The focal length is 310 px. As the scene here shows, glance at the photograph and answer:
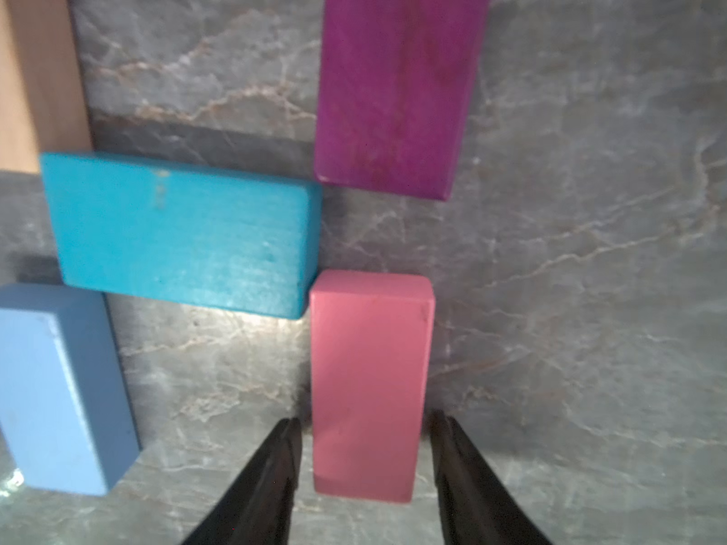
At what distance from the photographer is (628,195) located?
0.240ft

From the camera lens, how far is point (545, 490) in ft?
0.338

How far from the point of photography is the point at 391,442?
0.084 meters

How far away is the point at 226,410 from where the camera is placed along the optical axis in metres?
0.102

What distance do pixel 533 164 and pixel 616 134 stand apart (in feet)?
0.060

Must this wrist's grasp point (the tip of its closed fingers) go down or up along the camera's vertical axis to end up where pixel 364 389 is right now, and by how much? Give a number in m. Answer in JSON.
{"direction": "up", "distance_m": 0.021}

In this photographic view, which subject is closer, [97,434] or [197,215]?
[197,215]

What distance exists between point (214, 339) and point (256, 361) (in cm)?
1.4

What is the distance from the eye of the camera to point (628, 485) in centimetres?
10.0

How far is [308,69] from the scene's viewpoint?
0.069m

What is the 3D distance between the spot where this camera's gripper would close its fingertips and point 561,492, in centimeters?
6.8

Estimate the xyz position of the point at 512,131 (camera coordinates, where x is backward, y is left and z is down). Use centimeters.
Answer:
(-7.0, -3.5, -3.1)

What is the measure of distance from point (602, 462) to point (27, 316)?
169 mm

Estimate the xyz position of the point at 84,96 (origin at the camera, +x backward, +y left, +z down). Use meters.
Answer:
(-0.074, 0.069, -0.040)

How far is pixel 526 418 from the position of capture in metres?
0.095

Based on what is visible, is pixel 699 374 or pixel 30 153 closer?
pixel 30 153

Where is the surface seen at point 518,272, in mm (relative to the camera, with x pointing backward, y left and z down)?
(-81, -41, 0)

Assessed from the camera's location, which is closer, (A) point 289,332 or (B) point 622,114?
(B) point 622,114

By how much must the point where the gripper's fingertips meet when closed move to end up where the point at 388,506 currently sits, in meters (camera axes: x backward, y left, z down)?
(-0.014, -0.009, 0.029)

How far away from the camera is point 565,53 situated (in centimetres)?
6.5

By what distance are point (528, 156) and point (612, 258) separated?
0.110 feet

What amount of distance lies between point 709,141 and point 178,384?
0.506 ft

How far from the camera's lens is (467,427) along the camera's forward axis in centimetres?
9.8

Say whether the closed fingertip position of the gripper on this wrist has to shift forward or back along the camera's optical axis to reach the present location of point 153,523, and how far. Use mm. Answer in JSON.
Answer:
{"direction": "forward", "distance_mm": 25}

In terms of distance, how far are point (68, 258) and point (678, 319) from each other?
156mm
